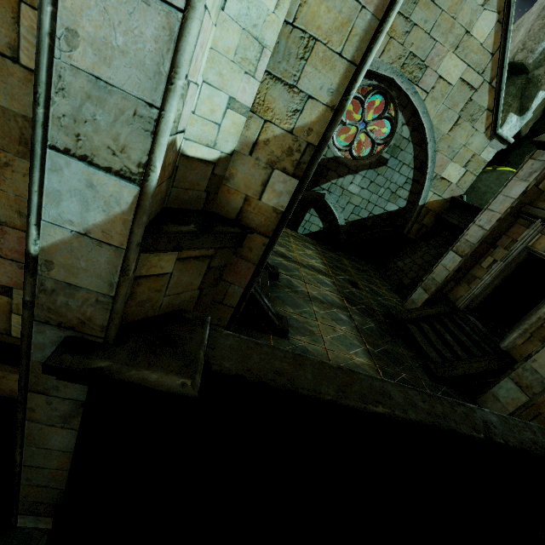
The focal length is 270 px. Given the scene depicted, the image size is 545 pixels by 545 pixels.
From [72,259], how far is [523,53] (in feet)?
70.3

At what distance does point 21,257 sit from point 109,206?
5.06ft

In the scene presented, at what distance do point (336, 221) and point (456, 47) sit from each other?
7300 mm

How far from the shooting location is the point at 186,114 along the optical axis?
233 cm

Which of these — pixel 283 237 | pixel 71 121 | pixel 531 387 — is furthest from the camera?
pixel 283 237

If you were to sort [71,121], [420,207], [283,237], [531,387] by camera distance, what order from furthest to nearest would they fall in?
[420,207]
[283,237]
[531,387]
[71,121]

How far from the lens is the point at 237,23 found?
7.54 feet

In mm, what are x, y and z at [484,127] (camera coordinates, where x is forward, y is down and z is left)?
(11078, -5903, -8637)

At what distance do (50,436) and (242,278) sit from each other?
317cm

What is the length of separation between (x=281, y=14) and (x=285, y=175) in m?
1.44

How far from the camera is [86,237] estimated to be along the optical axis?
2.21 meters

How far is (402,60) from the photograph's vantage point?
9.77 meters

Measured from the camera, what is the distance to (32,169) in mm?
1902

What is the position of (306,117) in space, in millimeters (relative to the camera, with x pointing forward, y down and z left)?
(2984, -1693, -368)

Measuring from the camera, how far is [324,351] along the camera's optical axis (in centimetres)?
610

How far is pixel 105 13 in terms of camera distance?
5.11 ft

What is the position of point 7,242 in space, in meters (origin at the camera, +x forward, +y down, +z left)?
(2.71, -0.30, 2.64)

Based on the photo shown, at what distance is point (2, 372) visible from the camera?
359 centimetres

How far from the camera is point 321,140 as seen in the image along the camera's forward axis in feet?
10.1

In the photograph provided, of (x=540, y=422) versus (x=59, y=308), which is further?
(x=540, y=422)

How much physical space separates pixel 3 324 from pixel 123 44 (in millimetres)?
3402

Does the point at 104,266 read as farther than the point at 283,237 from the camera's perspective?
No
